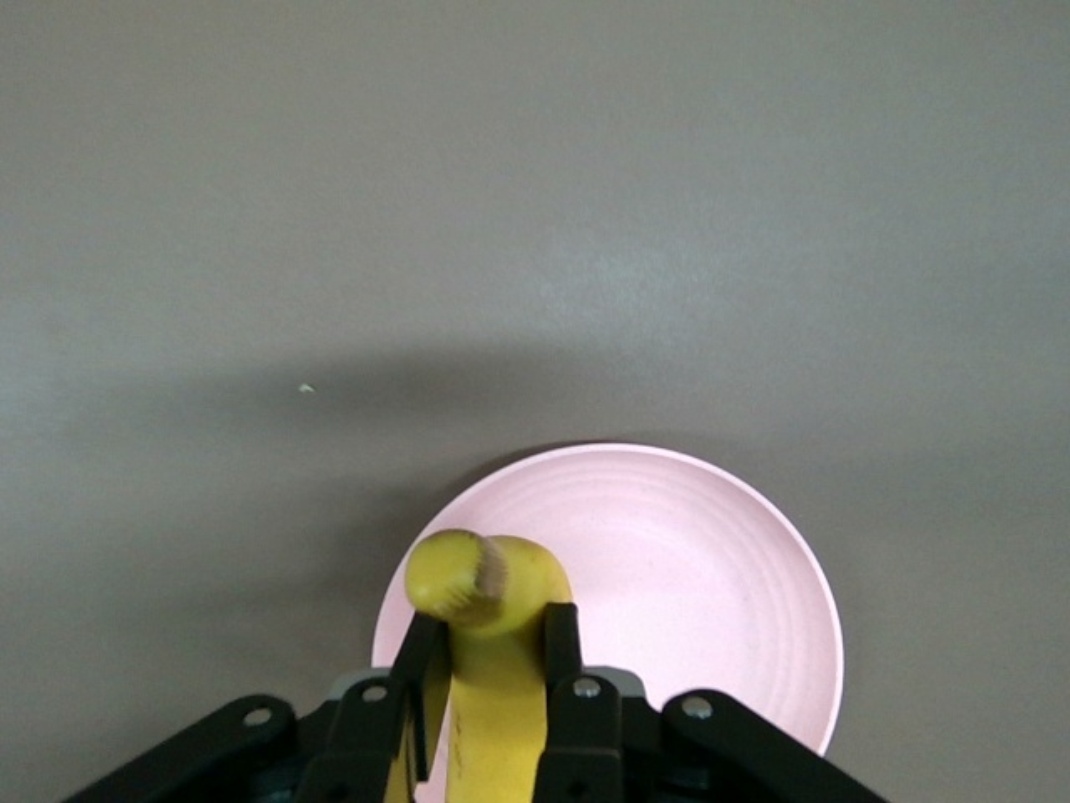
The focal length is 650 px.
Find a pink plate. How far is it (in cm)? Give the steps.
Pixel: (703, 579)
Endpoints: (503, 468), (844, 687)
Span in the image = sqrt((844 - 503)^2 + (687 - 468)^2) = 405 px
Real span: about 17.5 cm
Distance from the camera = focal length * real span / span in the image = 650 * 17.5 / 405 = 28.1 cm
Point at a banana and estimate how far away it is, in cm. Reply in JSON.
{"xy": [494, 653], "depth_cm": 14.6}
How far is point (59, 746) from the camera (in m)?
0.30
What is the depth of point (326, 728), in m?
0.12
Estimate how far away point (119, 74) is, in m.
0.28
